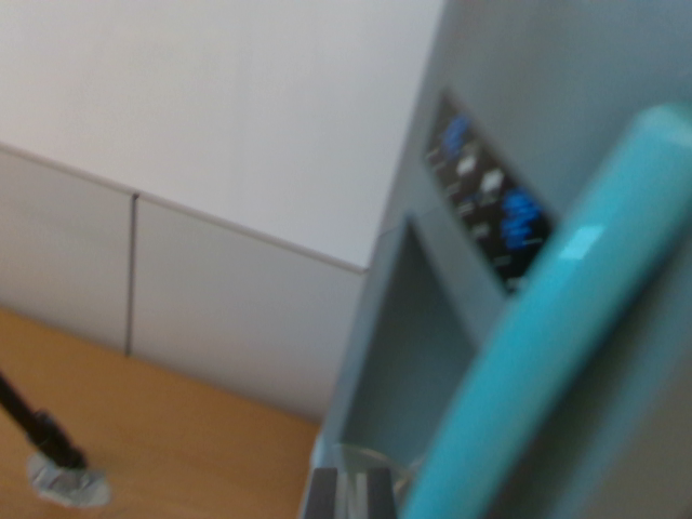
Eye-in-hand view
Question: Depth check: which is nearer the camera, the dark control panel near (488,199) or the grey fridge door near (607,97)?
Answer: The grey fridge door.

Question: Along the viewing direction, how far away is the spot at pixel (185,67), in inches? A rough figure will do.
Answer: 20 inches.

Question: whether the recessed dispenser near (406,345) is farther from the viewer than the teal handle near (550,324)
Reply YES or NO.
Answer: YES.

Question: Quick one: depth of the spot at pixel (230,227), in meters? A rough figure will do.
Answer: 0.57 meters.

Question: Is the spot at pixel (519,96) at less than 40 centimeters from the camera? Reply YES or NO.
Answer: YES.

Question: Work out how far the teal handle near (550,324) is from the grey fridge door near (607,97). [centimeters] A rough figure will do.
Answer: 6 centimeters.

